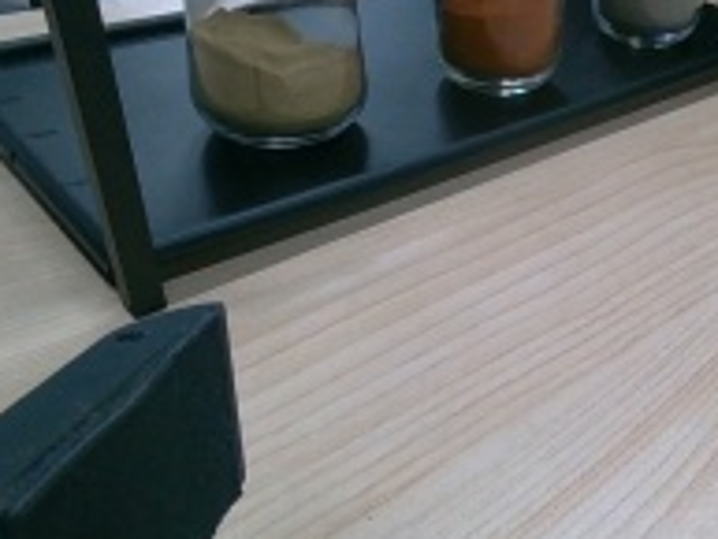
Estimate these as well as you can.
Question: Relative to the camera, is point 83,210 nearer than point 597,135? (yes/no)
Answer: yes

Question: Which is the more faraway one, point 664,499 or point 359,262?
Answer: point 359,262

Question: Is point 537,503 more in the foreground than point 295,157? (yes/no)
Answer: yes

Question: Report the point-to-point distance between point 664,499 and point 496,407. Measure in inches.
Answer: approximately 2.0 inches

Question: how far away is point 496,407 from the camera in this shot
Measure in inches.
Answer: approximately 8.4 inches

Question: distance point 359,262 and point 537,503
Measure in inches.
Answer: approximately 4.6 inches

